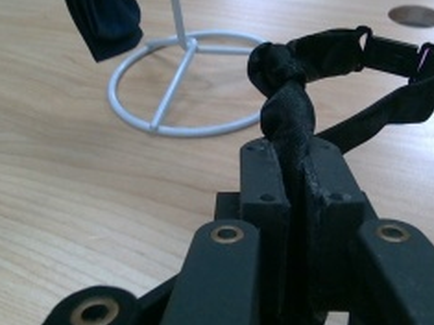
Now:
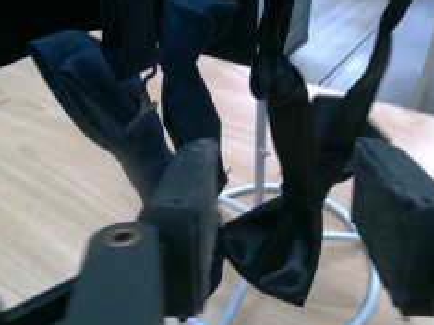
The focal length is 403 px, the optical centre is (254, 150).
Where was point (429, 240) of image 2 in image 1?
on the gripper
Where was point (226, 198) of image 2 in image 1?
[159, 46]
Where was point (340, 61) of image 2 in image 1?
out of view
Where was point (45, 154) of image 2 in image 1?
out of view
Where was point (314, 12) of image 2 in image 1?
out of view
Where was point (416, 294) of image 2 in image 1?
on the gripper
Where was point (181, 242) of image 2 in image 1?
on the gripper
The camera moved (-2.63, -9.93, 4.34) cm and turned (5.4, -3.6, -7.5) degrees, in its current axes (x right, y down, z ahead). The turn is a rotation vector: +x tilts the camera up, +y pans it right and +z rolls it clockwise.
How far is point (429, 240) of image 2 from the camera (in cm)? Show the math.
Same point in image 1: it moves with the camera, so can't triangulate
Depth by eye ≈ 7.2 cm
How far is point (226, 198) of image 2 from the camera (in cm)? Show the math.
Same point in image 1: (159, 46)
Lens distortion: small
Without the rotation = (159, 46) rotated by (-5.4, 3.6, 7.5) degrees = (198, 77)
Disparity in y = 77 − 198 = -121 px
Pixels from centre = 77 − 150 = -73 px
Depth = (focal length × move down − pixels from centre × move ahead) ÷ disparity = (403 × (-9.93) − (-73) × 4.34) ÷ (-121) = (-4001.79 − (-316.82)) ÷ (-121) = -3684.97 ÷ (-121) = 30.5 cm
